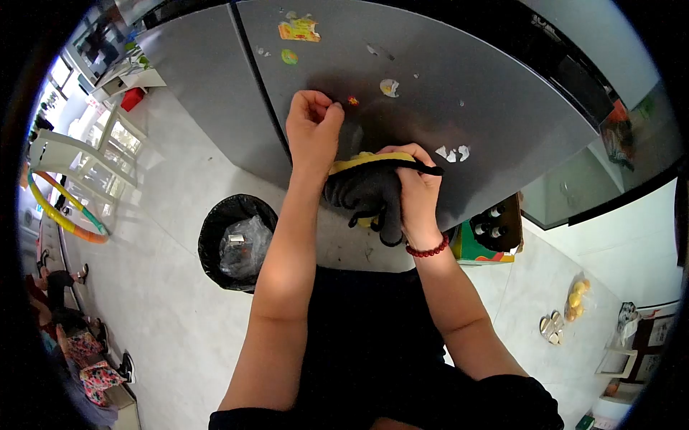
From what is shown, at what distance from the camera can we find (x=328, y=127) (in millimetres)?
241

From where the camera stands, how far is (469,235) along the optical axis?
0.581m

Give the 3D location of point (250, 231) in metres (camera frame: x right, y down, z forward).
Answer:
(-0.299, 0.044, 0.585)

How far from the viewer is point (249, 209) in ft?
1.880

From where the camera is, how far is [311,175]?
247 mm

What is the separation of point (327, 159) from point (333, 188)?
0.078 metres

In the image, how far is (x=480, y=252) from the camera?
0.576m

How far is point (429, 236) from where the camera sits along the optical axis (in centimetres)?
27.8

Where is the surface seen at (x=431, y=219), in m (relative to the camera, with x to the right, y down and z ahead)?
(0.098, 0.004, 0.273)

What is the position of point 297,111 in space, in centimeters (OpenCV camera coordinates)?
(-6.8, -12.5, 23.8)

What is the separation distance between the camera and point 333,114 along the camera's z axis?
24.4cm

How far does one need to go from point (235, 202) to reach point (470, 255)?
69.0 cm

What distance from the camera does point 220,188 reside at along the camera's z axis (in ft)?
2.951

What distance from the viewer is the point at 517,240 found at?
0.563 metres
